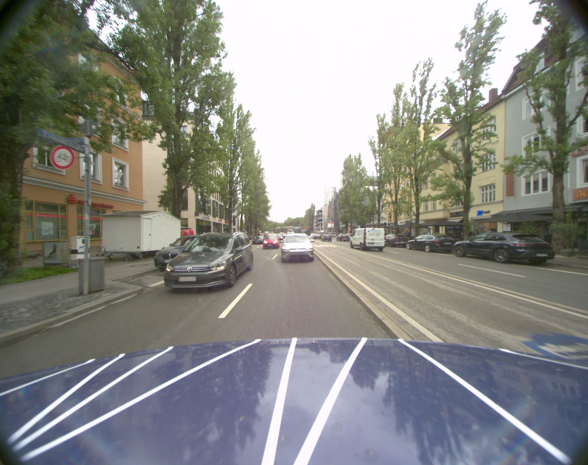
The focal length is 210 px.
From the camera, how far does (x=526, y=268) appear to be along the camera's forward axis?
31.9 feet

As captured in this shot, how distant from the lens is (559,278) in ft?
25.4

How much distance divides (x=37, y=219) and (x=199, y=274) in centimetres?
1642

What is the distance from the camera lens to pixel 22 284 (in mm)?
6924

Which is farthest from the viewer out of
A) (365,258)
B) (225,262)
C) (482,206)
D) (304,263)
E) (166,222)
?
(482,206)

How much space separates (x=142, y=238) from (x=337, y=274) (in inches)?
453

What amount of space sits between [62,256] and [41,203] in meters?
7.82

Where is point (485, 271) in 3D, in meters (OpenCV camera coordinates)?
(8.18, 1.58, 8.88)

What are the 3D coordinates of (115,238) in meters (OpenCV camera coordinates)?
(-10.46, 0.24, 12.01)

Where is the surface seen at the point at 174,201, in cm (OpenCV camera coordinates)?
(-973, -269, 1659)

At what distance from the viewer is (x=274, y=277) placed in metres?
7.90

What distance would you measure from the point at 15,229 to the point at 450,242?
23.1 meters

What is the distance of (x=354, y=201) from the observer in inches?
2077

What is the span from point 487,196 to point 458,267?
21695 mm

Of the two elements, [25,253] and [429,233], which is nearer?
[25,253]

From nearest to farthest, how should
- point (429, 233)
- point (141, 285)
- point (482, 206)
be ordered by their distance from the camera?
1. point (141, 285)
2. point (482, 206)
3. point (429, 233)

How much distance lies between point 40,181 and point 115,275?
1047cm

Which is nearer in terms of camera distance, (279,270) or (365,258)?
(279,270)

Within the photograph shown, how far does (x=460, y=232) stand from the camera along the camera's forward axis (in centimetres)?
2800

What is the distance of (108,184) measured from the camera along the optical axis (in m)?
17.6

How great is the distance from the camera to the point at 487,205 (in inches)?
946

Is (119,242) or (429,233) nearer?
(119,242)

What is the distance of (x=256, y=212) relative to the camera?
154ft
